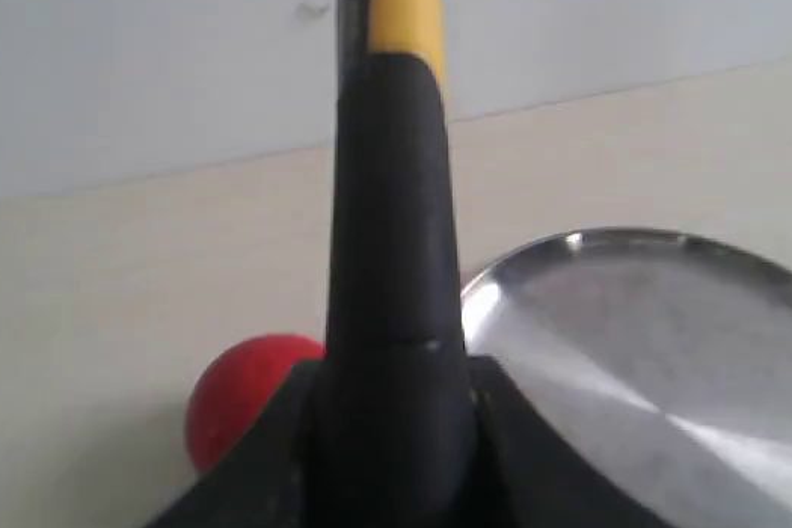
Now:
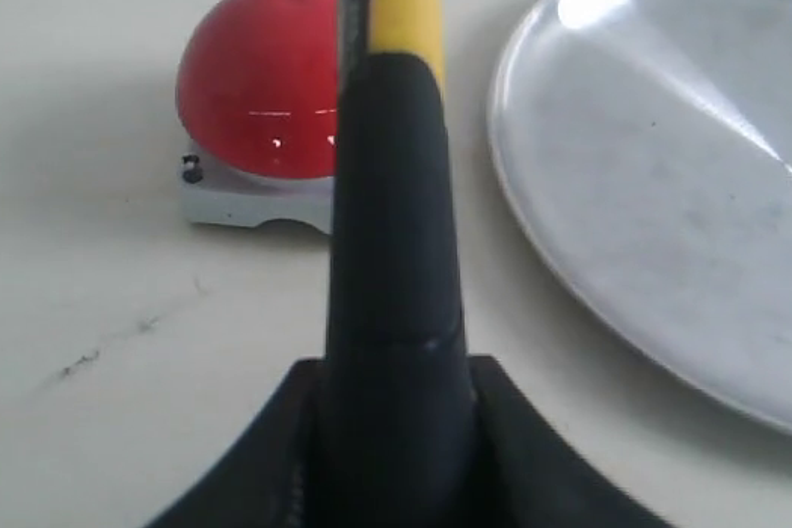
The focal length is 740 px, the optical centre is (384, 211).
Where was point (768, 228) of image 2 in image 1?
[653, 475]
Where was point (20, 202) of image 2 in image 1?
out of view
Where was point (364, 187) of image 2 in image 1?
moved
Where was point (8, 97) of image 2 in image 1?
[64, 438]
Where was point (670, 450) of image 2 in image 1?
out of view
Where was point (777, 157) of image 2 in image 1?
[656, 410]
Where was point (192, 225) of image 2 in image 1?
out of view
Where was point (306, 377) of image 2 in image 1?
on the gripper
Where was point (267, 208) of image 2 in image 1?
hidden
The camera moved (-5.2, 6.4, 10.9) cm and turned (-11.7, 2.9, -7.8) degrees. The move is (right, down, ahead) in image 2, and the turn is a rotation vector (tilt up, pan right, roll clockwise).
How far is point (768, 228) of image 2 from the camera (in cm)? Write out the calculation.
Match in image 1: (653, 475)
Lens distortion: small
Corrected for the turn = (653, 475) rotated by (11.7, -2.9, 7.8) degrees = (573, 341)
Disparity in x = 573 − 768 = -195 px
Pixels from centre = 573 − 384 = 189 px
Depth = (focal length × move right − pixels from centre × move ahead) / disparity = (740 × (-5.2) − 189 × 10.9) / (-195) = (-3848 − 2060.1) / (-195) = -5908.1 / (-195) = 30.3 cm
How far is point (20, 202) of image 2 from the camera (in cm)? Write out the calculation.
Match in image 1: out of view, so can't triangulate
Depth ≈ 29.4 cm
